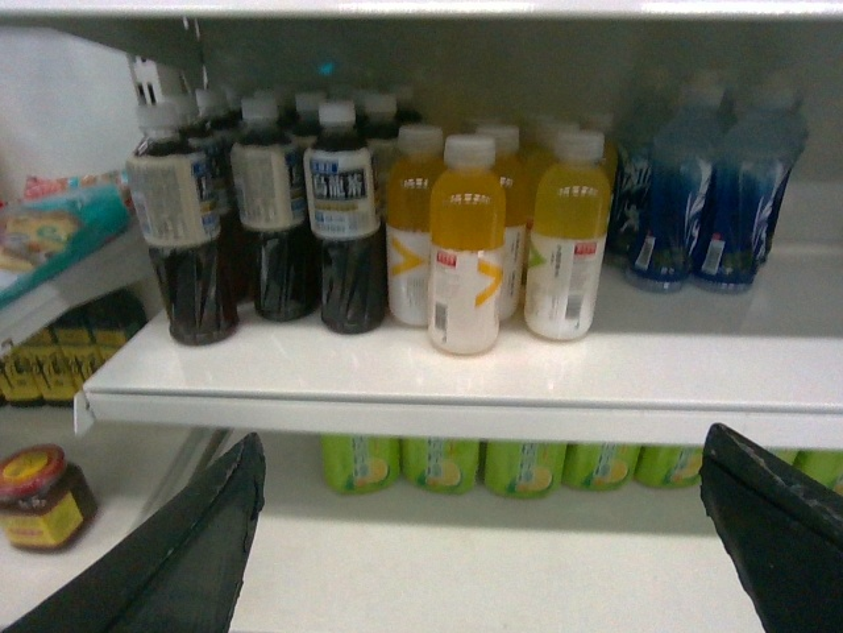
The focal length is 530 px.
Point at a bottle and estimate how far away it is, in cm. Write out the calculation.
Position in the image: (466, 197)
Edge pixels: (463, 354), (470, 135)
Size in the image = √((470 − 463)² + (354 − 135)²) = 219 px
True size ≈ 18.2 cm
Distance = focal length × true size / size in the image = 530 × 18.2 / 219 = 44.0 cm
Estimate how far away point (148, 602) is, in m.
0.065
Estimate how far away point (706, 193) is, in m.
0.548
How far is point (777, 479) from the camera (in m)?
0.080
